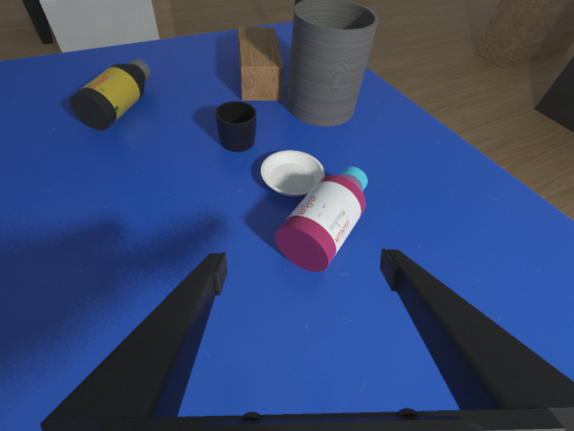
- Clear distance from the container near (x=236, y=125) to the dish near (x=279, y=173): 0.036 metres
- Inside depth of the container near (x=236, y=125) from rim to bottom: 0.039 metres
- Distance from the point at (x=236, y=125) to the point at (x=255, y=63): 0.132 metres
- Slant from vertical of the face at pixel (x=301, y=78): 0 degrees
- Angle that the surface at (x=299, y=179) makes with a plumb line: 90 degrees
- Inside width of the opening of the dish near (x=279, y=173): 0.067 metres
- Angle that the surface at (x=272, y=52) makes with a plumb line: 90 degrees
